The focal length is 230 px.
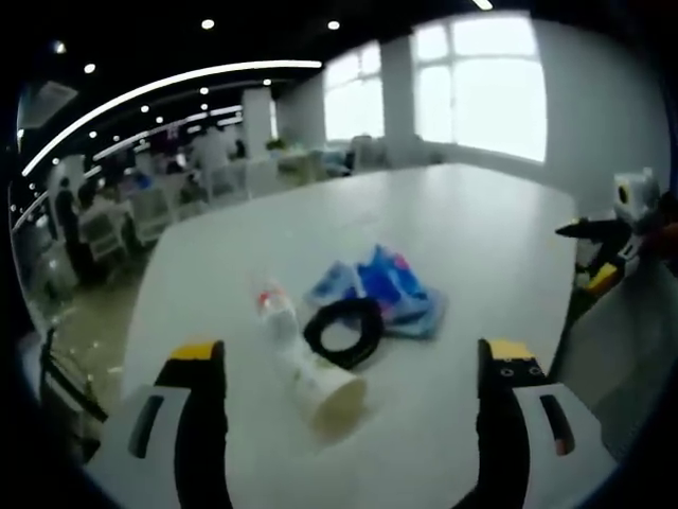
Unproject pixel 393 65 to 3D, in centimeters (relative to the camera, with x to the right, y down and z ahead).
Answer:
(66.6, -268.4, 244.8)

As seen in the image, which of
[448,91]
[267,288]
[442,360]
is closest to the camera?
[442,360]

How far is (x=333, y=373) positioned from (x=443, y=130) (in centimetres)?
296.0

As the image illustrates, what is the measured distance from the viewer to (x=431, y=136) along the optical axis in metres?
2.549

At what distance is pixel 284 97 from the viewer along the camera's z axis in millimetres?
5257

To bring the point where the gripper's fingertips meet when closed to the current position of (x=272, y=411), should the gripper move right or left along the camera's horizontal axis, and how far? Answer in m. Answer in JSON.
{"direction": "left", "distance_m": 0.084}

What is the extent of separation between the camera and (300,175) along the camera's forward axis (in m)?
3.844

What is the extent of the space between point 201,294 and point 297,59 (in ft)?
17.213

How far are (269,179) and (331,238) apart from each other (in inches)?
116.14

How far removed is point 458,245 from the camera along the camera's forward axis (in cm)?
51.0

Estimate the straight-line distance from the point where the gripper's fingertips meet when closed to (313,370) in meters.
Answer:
0.098

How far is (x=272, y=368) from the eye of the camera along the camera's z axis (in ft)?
0.833

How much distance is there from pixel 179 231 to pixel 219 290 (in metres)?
0.551

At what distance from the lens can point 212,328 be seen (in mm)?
312

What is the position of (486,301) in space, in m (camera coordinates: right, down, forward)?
(0.241, 0.093, 0.331)

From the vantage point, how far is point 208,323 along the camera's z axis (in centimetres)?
31.9

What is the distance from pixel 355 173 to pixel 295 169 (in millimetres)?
1842

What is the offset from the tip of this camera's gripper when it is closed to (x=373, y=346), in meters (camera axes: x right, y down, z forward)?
(0.034, 0.071, 0.137)

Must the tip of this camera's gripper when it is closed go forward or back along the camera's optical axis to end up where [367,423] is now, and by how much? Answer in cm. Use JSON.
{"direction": "forward", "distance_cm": 6.2}

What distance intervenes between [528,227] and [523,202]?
1.266ft

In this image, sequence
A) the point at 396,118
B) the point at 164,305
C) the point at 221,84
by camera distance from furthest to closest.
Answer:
the point at 221,84 > the point at 396,118 > the point at 164,305

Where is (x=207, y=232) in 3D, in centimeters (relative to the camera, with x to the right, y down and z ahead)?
(-49.8, -5.5, 68.3)

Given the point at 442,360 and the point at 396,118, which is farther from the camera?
the point at 396,118

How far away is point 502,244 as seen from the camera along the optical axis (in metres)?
0.500

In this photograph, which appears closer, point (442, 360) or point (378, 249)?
point (442, 360)

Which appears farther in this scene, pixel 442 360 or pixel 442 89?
pixel 442 89

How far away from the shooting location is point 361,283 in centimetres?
36.8
